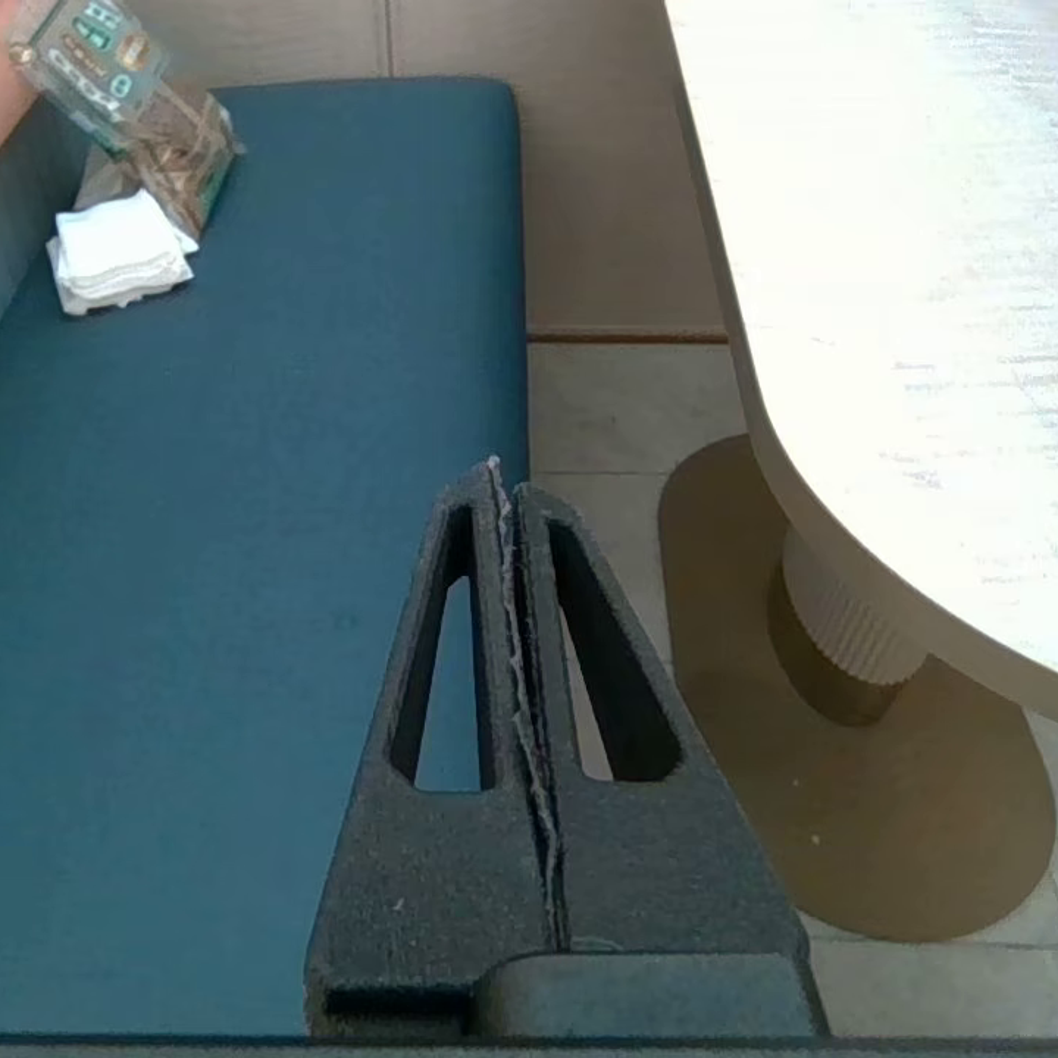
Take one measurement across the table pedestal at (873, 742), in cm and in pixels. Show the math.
Actual span ≈ 77.1 cm
Endpoints: (712, 445), (975, 930)
Span in the image = √((975 − 712)² + (930 − 445)²) = 552 px
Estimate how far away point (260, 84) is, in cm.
145.6
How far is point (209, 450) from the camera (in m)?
0.880
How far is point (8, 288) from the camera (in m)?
1.065
